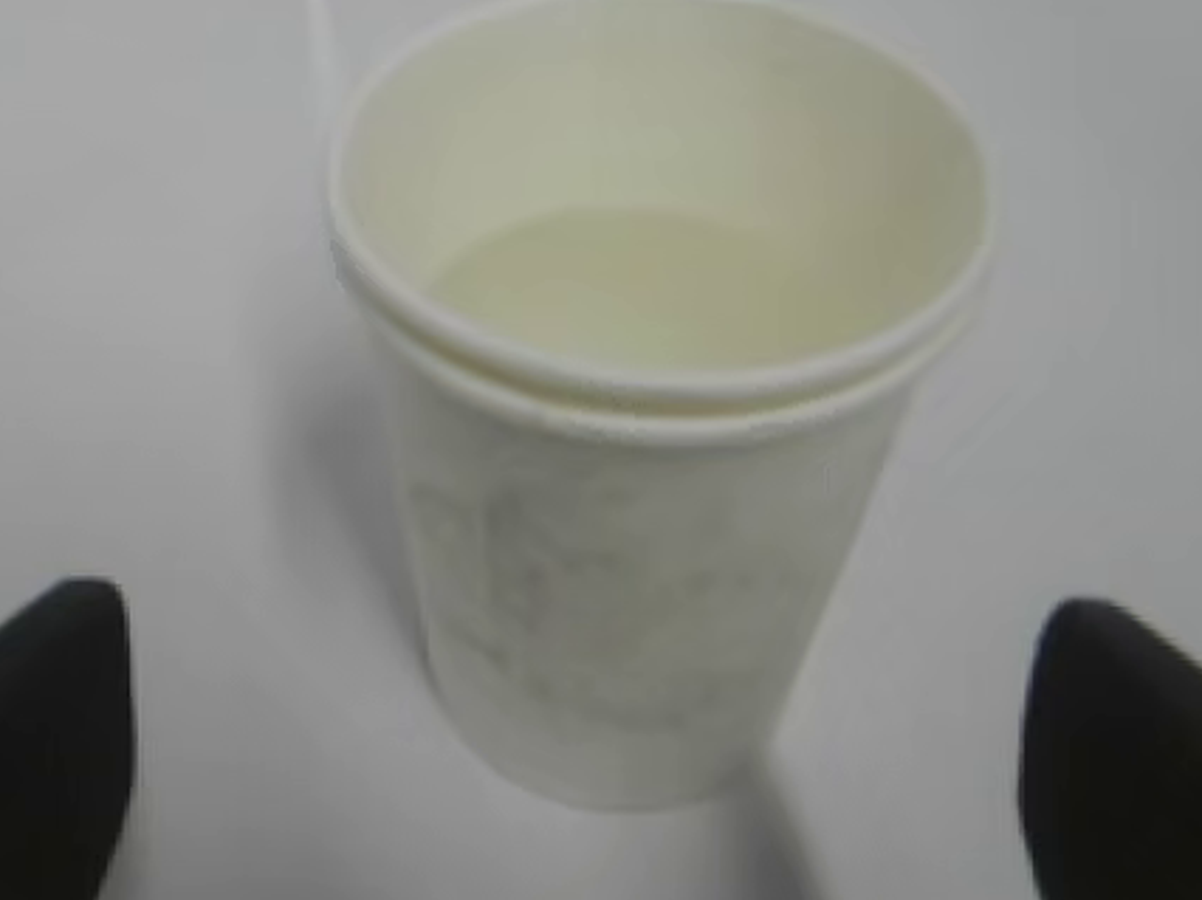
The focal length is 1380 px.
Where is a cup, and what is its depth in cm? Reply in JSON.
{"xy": [664, 235], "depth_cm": 18.0}
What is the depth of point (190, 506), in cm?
21.4
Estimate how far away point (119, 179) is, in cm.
27.9
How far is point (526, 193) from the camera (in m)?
0.18
